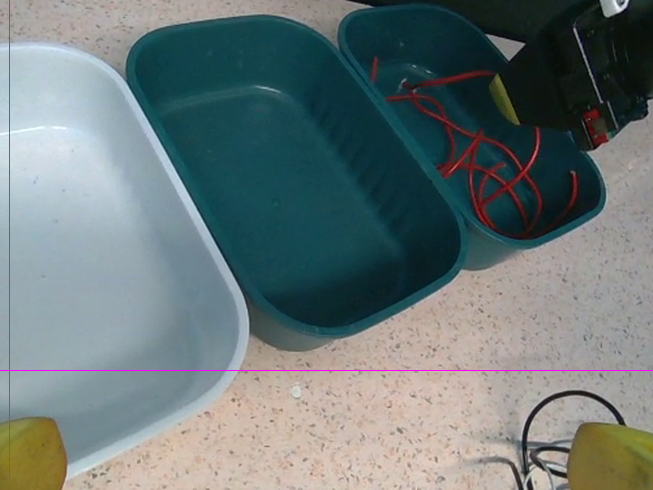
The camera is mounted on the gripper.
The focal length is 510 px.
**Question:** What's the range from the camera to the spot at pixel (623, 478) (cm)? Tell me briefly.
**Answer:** 7.9 cm, roughly.

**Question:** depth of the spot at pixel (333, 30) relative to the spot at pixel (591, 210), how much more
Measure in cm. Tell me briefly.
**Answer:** Around 11.9 cm, I think.

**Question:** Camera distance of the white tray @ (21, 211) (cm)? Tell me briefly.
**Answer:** Maybe 31.1 cm.

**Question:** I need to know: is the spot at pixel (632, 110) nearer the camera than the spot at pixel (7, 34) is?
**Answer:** yes

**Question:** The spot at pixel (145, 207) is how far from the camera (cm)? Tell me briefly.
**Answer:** The spot at pixel (145, 207) sits about 32.6 cm away.

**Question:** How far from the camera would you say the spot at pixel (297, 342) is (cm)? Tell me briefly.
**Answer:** The depth is 28.8 cm.

